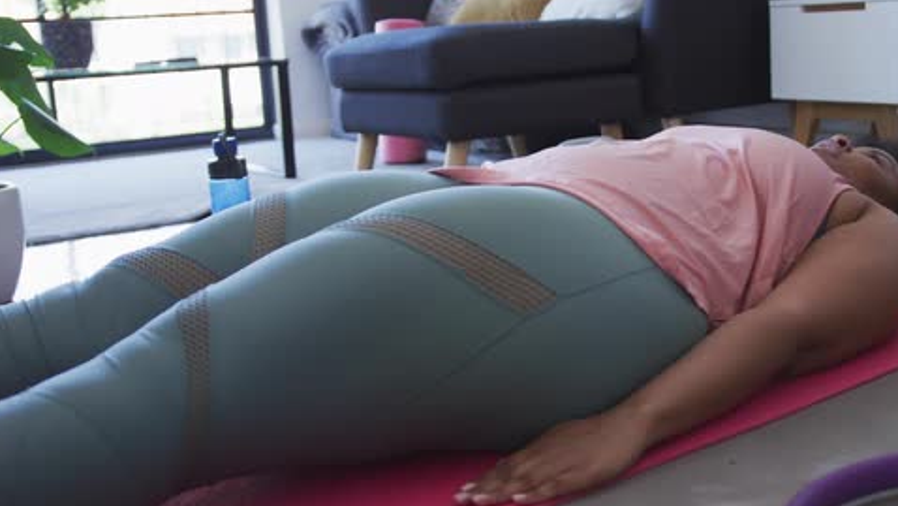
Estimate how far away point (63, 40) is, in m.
3.797
